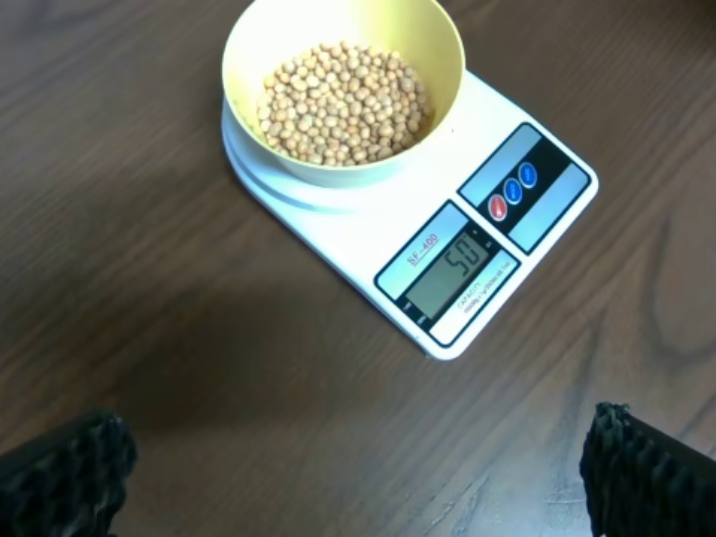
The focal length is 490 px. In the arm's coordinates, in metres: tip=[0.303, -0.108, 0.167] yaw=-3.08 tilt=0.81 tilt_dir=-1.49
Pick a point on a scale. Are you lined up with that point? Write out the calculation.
Scale: at (436, 237)
Going straight down, the gripper lands at: (365, 446)
Offset right in the image ≈ 0.039 m
Offset up in the image ≈ 0.110 m
Image right, in the arm's axes = (cos(yaw), sin(yaw)) = (cos(-3.08), sin(-3.08)) = (-0.998, -0.062)
Image up, in the arm's axes = (-sin(yaw), cos(yaw)) = (0.062, -0.998)
Move = offset right · image right + offset up · image up = 0.039 · (-0.998, -0.062) + 0.110 · (0.062, -0.998) = (-0.032, -0.112) m
New position = tip + move = (0.303, -0.108) + (-0.032, -0.112) = (0.271, -0.220) m
Distance to move = √((-0.032)² + (-0.112)²) = 0.116 m
Lined up (within 0.02 m)? 0.116 ≥ 0.02, so no
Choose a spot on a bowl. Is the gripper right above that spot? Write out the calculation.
Bowl: at (284, 27)
Going straight down, the gripper lands at: (365, 446)
Offset right in the image ≈ -0.046 m
Offset up in the image ≈ 0.215 m
Image right, in the arm's axes = (cos(yaw), sin(yaw)) = (cos(-3.08), sin(-3.08)) = (-0.998, -0.062)
Image up, in the arm's axes = (-sin(yaw), cos(yaw)) = (0.062, -0.998)
Move = offset right · image right + offset up · image up = -0.046 · (-0.998, -0.062) + 0.215 · (0.062, -0.998) = (0.059, -0.212) m
New position = tip + move = (0.303, -0.108) + (0.059, -0.212) = (0.362, -0.320) m
Distance to move = √(0.059² + (-0.212)²) = 0.220 m
Lined up (within 0.02 m)? 0.220 ≥ 0.02, so no
